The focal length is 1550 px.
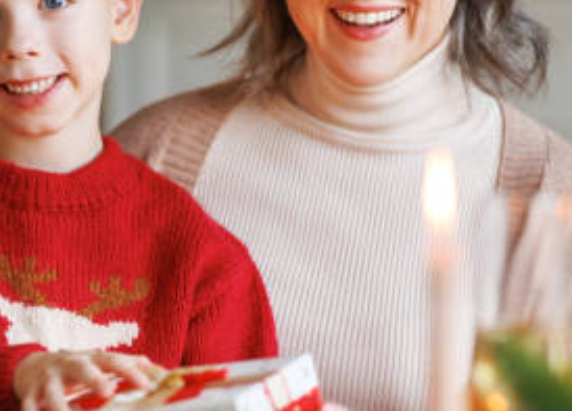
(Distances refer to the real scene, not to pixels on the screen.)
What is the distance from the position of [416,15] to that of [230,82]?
280 mm

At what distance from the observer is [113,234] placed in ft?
4.71

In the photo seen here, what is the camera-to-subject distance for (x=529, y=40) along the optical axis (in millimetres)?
1769

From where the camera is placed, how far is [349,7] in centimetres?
161

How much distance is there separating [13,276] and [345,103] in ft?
1.55

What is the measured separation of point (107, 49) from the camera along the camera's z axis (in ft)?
4.76

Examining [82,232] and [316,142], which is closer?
[82,232]

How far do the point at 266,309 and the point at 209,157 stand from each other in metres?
0.28

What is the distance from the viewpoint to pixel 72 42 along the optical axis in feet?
4.60

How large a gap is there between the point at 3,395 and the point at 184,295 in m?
0.25

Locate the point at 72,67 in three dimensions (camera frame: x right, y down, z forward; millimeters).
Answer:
(-196, -126, 1410)

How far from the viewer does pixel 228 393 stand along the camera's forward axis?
1107mm

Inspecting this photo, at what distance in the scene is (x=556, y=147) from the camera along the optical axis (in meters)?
1.71

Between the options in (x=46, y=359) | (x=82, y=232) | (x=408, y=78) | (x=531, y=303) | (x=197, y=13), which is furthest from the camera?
(x=197, y=13)

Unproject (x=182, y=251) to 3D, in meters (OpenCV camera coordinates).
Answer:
(-0.10, 0.04, 1.45)

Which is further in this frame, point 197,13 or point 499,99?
point 197,13

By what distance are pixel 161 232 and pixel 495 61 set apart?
0.49 metres

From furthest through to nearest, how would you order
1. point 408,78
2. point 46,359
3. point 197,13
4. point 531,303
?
point 197,13, point 408,78, point 46,359, point 531,303

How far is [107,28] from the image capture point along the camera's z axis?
1456mm

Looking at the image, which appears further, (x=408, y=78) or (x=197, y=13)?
(x=197, y=13)

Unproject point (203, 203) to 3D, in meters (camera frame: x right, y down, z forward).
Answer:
(-0.09, 0.00, 1.70)

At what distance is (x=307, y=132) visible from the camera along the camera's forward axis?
173 cm

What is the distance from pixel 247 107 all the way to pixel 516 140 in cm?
30
